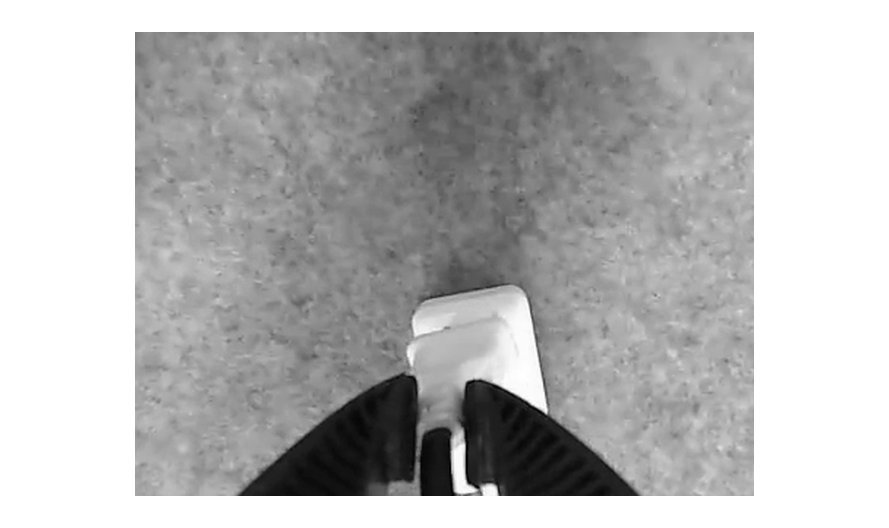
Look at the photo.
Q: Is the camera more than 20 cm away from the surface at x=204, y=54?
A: No
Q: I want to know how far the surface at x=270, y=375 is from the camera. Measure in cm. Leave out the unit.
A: 17.5
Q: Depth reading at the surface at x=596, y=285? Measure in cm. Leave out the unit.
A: 16.8
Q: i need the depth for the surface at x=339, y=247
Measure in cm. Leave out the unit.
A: 16.7
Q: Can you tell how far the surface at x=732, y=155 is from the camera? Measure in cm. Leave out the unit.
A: 16.0
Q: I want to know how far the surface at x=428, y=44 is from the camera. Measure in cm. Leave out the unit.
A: 15.6
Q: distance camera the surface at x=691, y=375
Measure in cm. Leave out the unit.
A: 17.3
